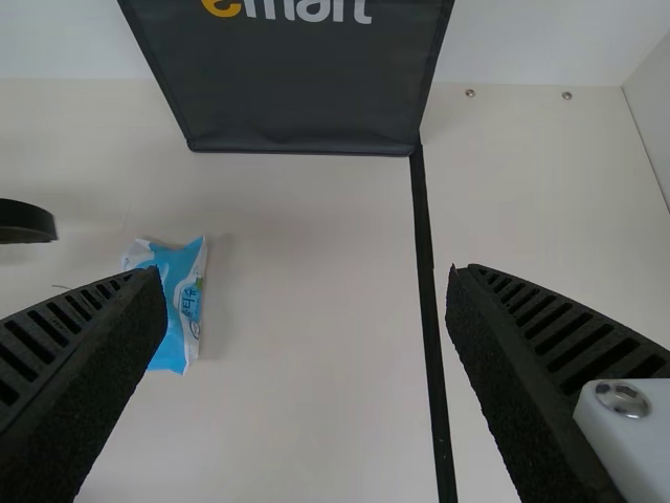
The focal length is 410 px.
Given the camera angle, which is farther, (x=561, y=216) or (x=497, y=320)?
(x=561, y=216)

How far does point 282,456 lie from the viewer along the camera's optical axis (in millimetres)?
390

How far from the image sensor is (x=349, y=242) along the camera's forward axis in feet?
1.599

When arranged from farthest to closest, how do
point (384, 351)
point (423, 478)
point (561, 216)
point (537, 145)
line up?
point (537, 145) > point (561, 216) > point (384, 351) > point (423, 478)

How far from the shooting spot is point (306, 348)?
0.434 meters

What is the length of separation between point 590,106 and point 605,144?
0.225ft

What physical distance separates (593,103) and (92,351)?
70.9 cm

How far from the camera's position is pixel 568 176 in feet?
1.765

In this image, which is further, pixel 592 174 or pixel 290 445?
pixel 592 174

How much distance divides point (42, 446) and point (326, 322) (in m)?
0.388

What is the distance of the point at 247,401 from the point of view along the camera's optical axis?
410 mm

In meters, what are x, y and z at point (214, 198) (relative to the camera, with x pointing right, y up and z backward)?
(-0.150, 0.065, -0.508)

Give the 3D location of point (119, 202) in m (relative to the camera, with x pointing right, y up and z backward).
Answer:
(-0.265, 0.059, -0.502)

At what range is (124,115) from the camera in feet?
1.835

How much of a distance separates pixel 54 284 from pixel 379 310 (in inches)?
14.31

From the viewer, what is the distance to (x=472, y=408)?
1.352 ft

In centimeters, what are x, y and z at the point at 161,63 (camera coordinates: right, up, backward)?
(-17.9, 19.2, -41.9)

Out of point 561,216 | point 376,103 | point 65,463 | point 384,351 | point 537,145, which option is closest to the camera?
point 65,463

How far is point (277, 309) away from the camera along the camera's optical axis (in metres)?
0.451

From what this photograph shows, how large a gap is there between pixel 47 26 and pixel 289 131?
0.337 m

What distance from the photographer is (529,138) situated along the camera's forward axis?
0.564m

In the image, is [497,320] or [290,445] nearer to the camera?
[497,320]
